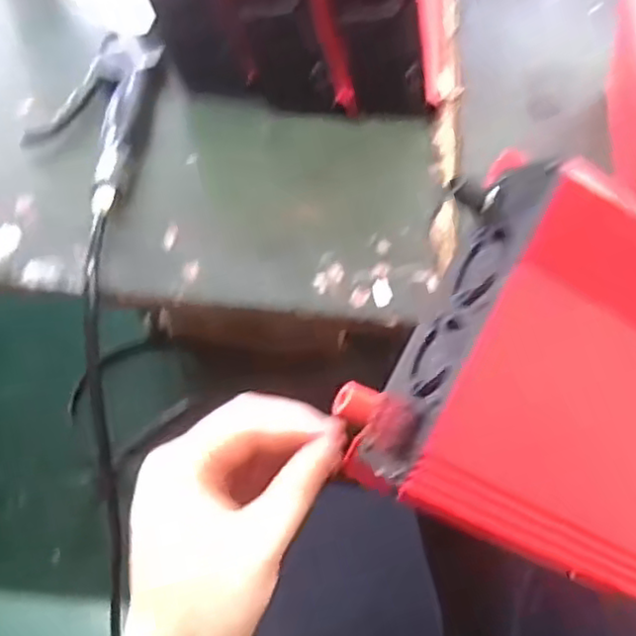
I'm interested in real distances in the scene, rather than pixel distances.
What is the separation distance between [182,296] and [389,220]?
15.4cm

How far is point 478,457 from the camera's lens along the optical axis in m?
0.257

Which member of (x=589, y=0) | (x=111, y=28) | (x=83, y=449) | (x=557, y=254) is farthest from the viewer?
(x=83, y=449)

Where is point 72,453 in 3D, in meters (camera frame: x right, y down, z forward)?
(-0.417, 0.230, 1.146)

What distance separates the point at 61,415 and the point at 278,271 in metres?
0.818

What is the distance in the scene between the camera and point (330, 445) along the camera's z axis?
11.72 inches

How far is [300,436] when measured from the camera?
0.301 m

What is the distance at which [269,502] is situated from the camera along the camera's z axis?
28.1 cm

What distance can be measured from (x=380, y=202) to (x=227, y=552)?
290 millimetres

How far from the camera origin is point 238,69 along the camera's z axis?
50.1cm

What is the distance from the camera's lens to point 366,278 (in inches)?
17.94

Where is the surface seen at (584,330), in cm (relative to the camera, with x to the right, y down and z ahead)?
(10.5, 0.5, 26.7)

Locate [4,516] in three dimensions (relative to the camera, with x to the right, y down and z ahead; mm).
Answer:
(-500, 317, 1074)

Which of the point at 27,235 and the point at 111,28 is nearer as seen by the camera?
the point at 27,235

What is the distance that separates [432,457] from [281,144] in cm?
31.6

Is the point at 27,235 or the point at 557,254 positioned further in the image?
the point at 27,235

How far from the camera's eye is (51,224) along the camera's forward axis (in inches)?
18.50

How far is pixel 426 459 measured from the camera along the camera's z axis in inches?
9.92

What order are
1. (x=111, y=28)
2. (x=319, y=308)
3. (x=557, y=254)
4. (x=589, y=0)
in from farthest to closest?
1. (x=589, y=0)
2. (x=111, y=28)
3. (x=319, y=308)
4. (x=557, y=254)

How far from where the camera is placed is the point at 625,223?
0.874 feet

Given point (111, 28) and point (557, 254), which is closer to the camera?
point (557, 254)

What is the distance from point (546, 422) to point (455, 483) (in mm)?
45

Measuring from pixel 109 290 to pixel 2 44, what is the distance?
0.282 meters
